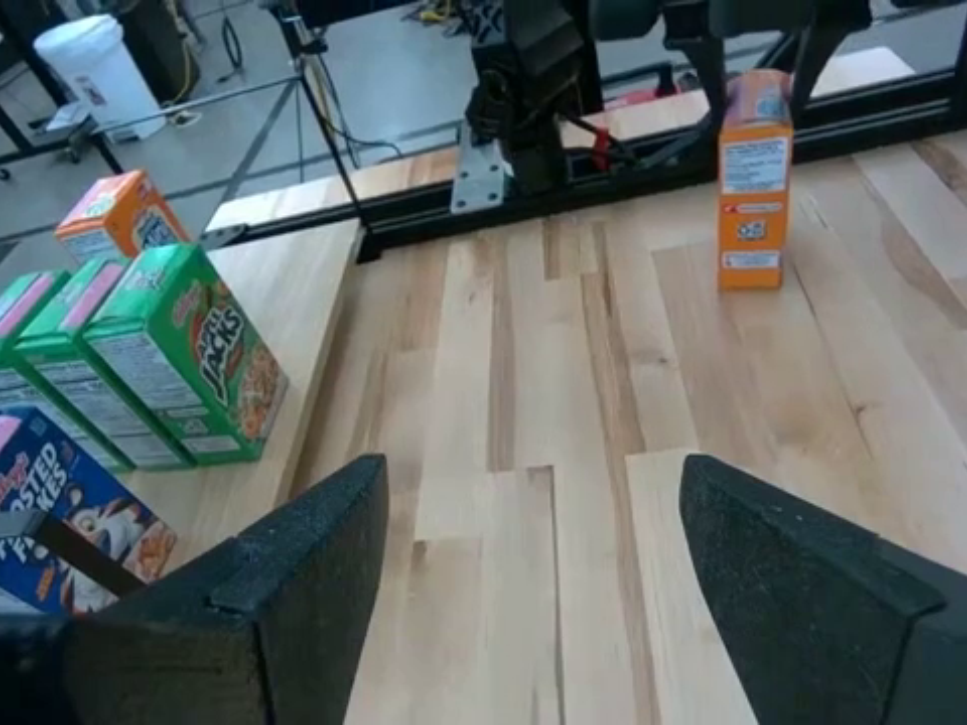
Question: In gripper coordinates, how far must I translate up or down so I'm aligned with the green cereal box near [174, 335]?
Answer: down: 0.048 metres

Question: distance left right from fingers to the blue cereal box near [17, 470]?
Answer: left: 0.220 metres

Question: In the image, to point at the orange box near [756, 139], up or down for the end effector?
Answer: up

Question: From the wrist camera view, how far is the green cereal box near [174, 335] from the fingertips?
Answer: about 0.303 metres

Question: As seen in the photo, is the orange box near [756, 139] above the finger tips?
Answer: yes

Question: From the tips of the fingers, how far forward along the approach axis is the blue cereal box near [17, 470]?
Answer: about 0.163 metres

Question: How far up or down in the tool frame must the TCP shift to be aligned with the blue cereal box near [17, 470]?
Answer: down: 0.088 metres

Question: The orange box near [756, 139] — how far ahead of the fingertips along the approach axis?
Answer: about 0.316 metres

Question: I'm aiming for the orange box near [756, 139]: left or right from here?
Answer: right

